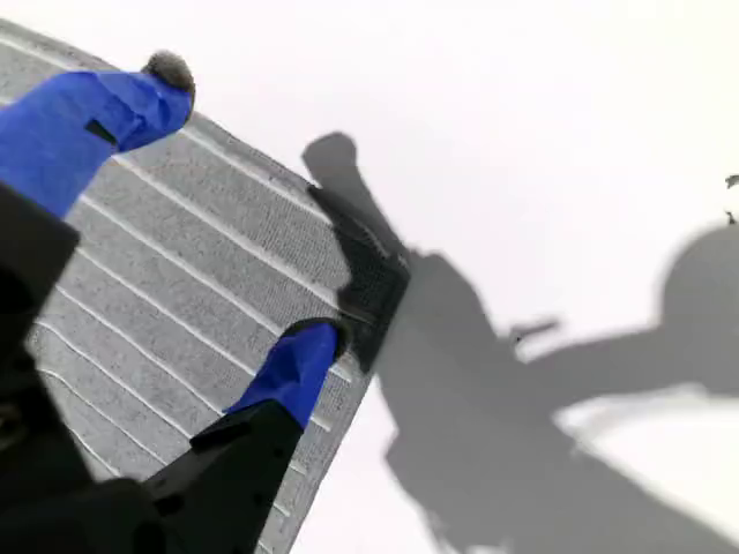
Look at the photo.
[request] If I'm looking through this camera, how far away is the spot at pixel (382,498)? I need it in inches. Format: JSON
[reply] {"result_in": 8.4}
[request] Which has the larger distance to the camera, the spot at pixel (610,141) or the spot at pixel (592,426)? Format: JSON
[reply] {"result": "spot at pixel (592,426)"}
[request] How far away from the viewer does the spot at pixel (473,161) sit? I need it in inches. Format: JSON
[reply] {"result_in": 6.3}
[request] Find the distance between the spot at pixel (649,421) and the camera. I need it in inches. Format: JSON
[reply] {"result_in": 6.4}
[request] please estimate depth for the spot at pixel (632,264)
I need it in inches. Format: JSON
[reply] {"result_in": 5.9}
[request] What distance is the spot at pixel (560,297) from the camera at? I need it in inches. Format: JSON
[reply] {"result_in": 6.4}
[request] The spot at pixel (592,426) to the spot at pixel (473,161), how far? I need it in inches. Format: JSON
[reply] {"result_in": 3.7}
